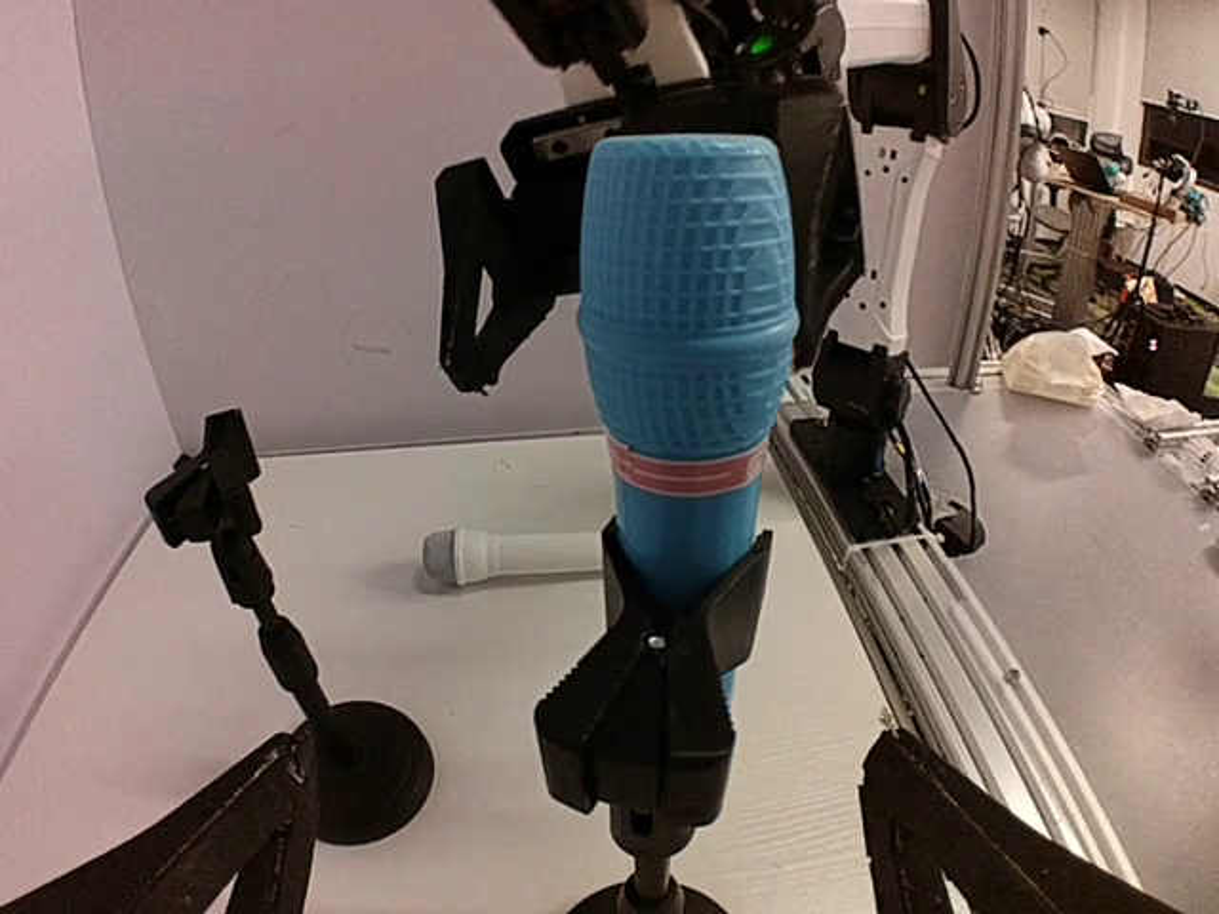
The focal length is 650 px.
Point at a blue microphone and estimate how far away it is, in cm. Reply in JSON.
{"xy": [688, 248], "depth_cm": 10.6}
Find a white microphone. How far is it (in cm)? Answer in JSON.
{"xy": [463, 556], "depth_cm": 51.9}
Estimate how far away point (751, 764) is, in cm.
38.2
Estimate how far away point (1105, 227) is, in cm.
222.9
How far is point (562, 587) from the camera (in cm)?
53.6
